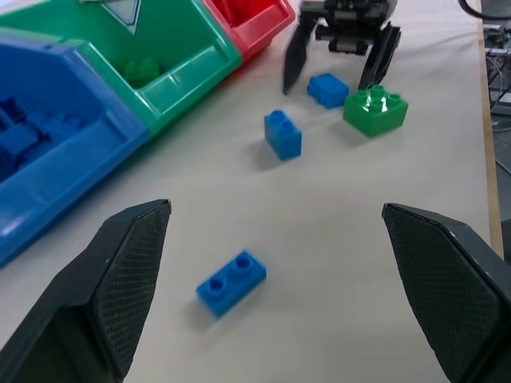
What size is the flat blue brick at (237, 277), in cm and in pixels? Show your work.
Physical size ≈ 3.2 cm
Opposite edges: (206, 304), (258, 260)
Size in the image = √((258 - 206)² + (304 - 260)²) = 68 px
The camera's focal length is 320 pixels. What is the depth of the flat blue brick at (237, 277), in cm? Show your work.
Depth = focal length · physical size / size in the image = 320 · 3.2 / 68 = 15.1 cm
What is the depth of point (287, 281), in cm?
15.3
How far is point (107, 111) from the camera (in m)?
0.198
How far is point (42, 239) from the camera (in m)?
0.189
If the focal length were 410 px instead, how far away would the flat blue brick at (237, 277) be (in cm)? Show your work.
Depth = focal length · physical size / size in the image = 410 · 3.2 / 68 = 19.3 cm
